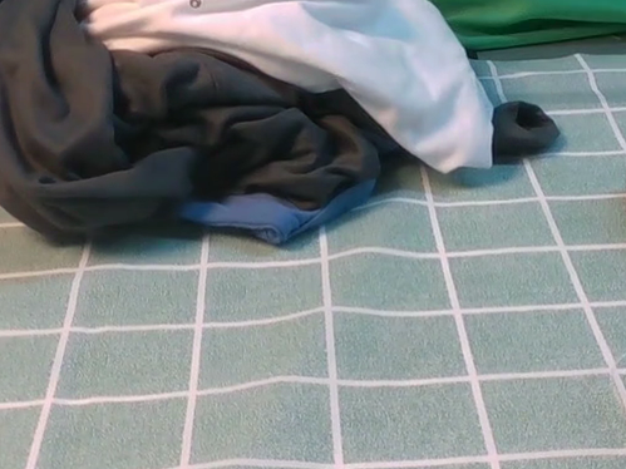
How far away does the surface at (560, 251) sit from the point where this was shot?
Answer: 44.3 cm
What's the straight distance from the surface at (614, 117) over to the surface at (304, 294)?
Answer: 20.4 cm
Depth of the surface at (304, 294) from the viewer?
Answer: 42.5 cm
